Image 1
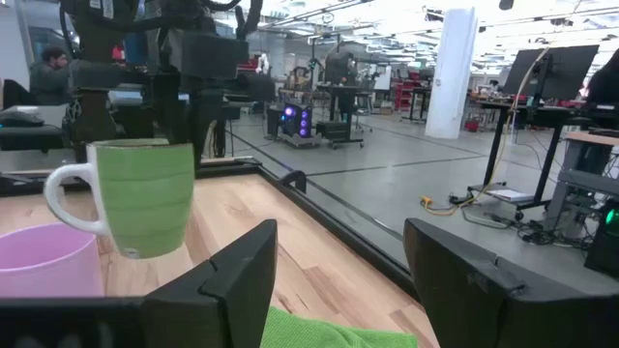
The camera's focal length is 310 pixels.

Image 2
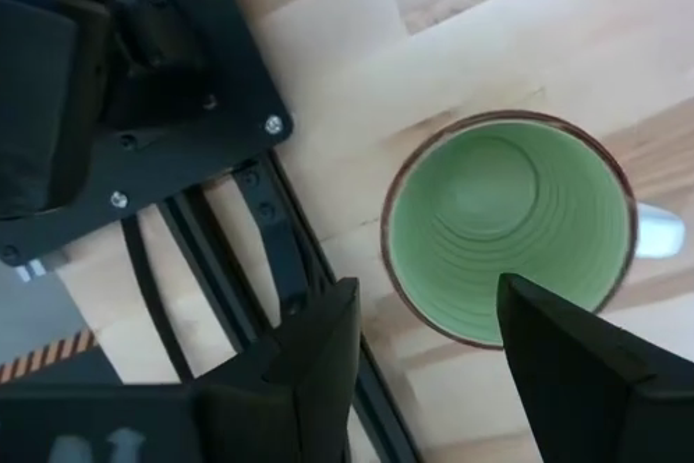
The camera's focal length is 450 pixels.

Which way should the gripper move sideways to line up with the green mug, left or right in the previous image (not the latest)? left
